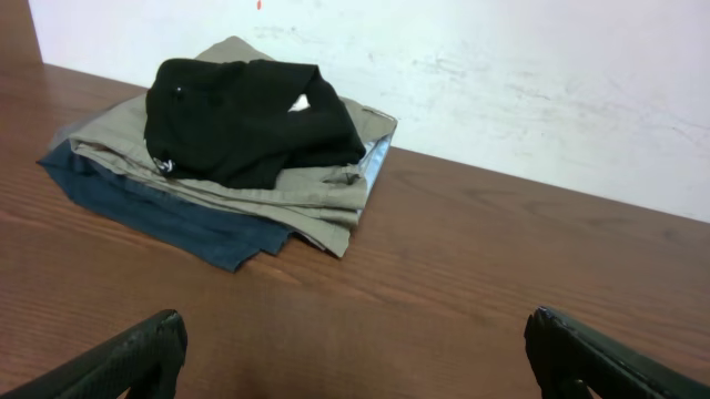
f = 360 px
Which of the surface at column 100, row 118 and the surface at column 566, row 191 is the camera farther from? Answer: The surface at column 566, row 191.
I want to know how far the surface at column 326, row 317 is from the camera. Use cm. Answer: 29 centimetres.
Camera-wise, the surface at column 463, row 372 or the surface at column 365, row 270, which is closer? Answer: The surface at column 463, row 372.
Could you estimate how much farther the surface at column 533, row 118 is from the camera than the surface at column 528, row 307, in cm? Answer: 21 centimetres.
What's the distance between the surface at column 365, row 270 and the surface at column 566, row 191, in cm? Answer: 46 centimetres.
